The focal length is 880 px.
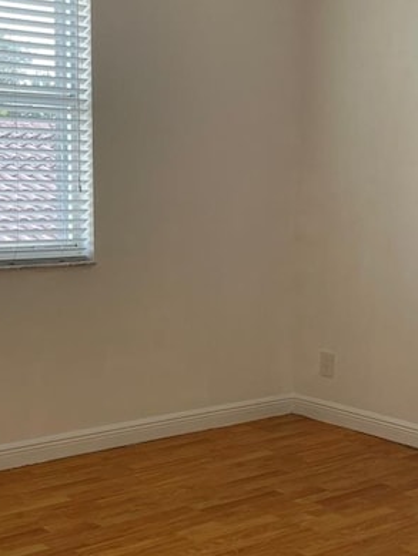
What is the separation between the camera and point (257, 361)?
467 cm

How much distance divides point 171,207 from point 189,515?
5.14ft

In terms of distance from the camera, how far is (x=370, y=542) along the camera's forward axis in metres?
3.05

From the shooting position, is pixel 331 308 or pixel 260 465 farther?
pixel 331 308

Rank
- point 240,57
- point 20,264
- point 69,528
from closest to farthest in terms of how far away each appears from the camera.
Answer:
point 69,528, point 20,264, point 240,57

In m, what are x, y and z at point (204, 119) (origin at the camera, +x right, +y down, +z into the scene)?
(-0.02, -0.77, 4.30)

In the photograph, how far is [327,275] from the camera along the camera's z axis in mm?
4628

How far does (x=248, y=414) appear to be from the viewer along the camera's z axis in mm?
4637

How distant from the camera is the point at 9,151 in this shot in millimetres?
3672

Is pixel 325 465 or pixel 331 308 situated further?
pixel 331 308

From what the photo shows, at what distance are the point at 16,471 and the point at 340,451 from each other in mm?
1509

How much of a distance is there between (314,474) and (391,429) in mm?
678

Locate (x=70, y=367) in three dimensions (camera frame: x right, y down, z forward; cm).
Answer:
(-63, 41, 393)

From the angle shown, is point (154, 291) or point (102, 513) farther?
point (154, 291)

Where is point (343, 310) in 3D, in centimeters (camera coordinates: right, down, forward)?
(68, 17, 455)

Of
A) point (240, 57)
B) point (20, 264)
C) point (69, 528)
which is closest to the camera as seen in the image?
point (69, 528)

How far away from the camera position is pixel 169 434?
4.30 meters

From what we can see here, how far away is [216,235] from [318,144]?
75 cm

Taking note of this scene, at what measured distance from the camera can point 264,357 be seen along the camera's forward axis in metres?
4.70

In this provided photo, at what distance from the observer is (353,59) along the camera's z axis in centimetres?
445

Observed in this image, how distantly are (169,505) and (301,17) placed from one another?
2.66m

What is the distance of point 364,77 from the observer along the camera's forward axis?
4393mm

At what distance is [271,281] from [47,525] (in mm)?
2014
